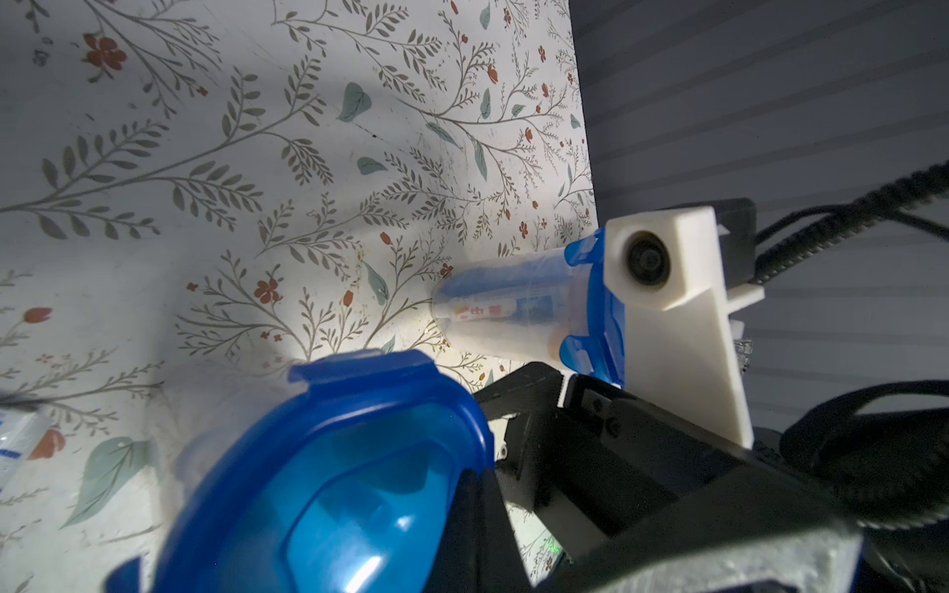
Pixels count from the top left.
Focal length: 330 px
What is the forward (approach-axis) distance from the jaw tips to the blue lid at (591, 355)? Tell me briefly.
Something like 8.7 centimeters.
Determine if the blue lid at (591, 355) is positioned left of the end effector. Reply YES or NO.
NO
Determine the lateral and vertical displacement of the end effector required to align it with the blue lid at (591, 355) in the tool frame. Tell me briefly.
Go 6.5 centimeters to the right and 2.1 centimeters down.
